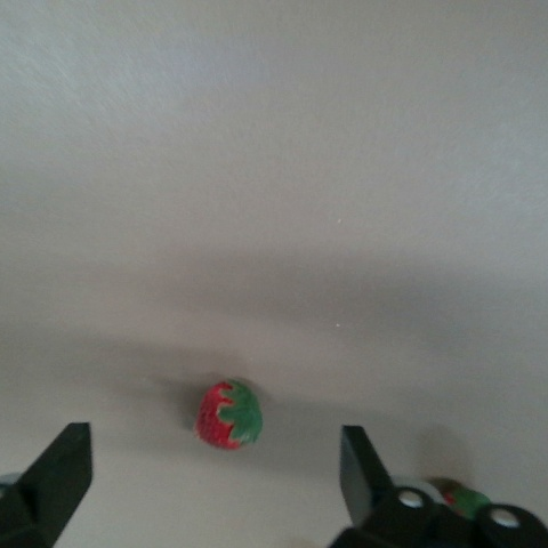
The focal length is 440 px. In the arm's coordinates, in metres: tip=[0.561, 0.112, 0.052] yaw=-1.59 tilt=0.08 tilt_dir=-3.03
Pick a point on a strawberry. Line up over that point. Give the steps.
Strawberry: at (230, 414)
Going straight down, the gripper lands at: (223, 391)
Error right in the picture ~ 0.003 m
Error up in the picture ~ -0.007 m
Picture right, in the arm's axes = (cos(yaw), sin(yaw)) = (cos(-1.59), sin(-1.59)) = (-0.019, -1.000)
Picture up, in the arm's axes = (-sin(yaw), cos(yaw)) = (1.000, -0.019)
Move = error right * picture right + error up * picture up = 0.003 * (-0.019, -1.000) + (-0.007) * (1.000, -0.019) = (-0.007, -0.003) m
Target = tip + move = (0.561, 0.112) + (-0.007, -0.003) = (0.554, 0.109) m
Distance to move = sqrt((-0.007)**2 + (-0.003)**2) = 0.008 m
Lined up already (within 0.02 m)? 0.008 < 0.02, so yes
